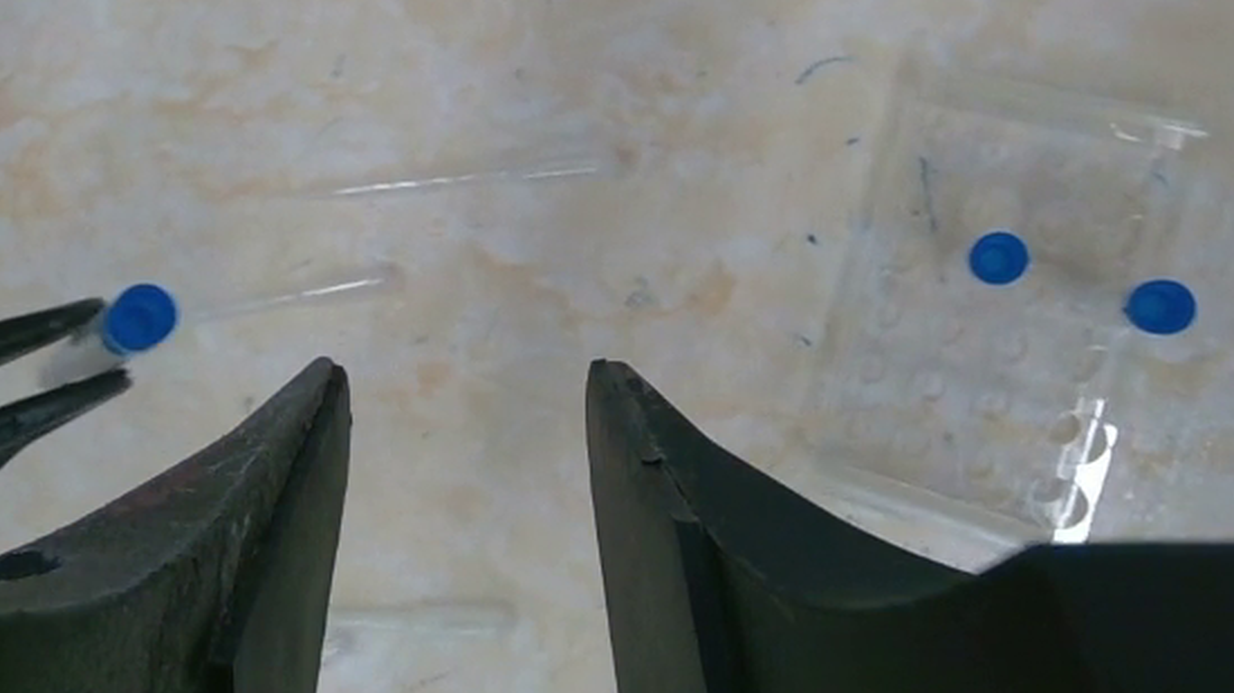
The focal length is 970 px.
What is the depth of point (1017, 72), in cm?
30.8
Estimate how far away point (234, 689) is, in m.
0.077
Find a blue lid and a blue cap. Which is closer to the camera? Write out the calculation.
Blue lid: at (997, 259), depth: about 30.4 cm
Blue cap: at (144, 315), depth: about 19.6 cm
Compare the depths: 19.6 < 30.4
Closer to the camera: blue cap
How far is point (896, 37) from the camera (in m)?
0.321
